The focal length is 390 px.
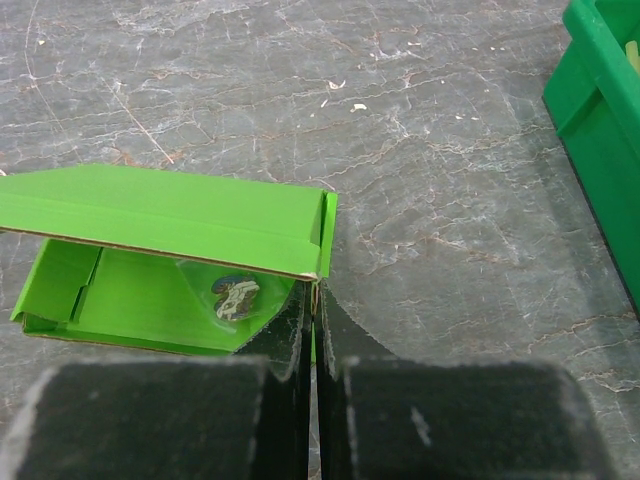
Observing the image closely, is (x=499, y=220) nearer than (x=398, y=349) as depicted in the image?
No

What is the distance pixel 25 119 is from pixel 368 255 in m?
0.23

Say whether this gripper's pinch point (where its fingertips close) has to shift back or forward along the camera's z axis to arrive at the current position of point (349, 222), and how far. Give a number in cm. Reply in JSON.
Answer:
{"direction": "forward", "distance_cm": 6.6}

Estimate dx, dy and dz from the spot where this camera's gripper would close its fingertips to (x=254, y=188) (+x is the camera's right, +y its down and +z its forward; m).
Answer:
(-0.028, -0.043, 0.034)

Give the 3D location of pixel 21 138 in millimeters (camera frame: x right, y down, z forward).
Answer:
(-181, -62, 235)

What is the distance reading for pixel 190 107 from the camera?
0.25 m

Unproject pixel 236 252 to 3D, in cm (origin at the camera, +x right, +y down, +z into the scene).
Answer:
(-2.2, 0.3, 10.5)

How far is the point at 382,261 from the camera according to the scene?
20.5cm

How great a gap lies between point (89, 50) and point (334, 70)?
0.17 m

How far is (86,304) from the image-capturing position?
183 millimetres

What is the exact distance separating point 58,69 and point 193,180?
169mm

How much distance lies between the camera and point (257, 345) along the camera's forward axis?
0.09 m

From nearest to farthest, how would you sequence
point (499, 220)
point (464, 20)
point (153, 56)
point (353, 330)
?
point (353, 330) < point (499, 220) < point (153, 56) < point (464, 20)

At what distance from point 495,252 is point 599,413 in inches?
3.37

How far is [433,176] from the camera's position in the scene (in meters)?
0.23

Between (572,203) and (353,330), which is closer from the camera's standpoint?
(353,330)

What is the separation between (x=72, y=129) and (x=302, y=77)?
0.15 meters

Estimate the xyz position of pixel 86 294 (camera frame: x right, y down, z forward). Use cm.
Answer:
(-11.1, 2.6, 18.6)

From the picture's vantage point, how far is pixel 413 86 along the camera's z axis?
263 millimetres

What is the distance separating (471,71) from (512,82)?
0.03 meters

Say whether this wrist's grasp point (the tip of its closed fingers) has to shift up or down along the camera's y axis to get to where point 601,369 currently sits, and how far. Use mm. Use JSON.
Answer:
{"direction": "down", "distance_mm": 43}

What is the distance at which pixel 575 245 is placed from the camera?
0.21m

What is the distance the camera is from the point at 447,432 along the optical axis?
0.100ft

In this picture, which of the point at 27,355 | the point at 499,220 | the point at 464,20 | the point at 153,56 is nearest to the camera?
the point at 27,355

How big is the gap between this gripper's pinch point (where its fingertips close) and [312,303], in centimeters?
2.8

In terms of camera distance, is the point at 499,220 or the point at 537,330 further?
the point at 499,220

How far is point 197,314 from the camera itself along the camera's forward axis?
0.18 metres
